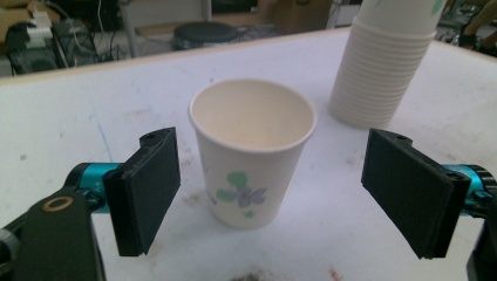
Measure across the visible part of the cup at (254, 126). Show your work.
Physical size ~ 9.2 cm
Opposite edges: (244, 79), (275, 214)
Size in the image = sqrt((275 - 244)**2 + (214 - 79)**2) = 139 px
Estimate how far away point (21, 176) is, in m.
0.196
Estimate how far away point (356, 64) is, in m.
0.246
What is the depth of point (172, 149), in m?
0.099
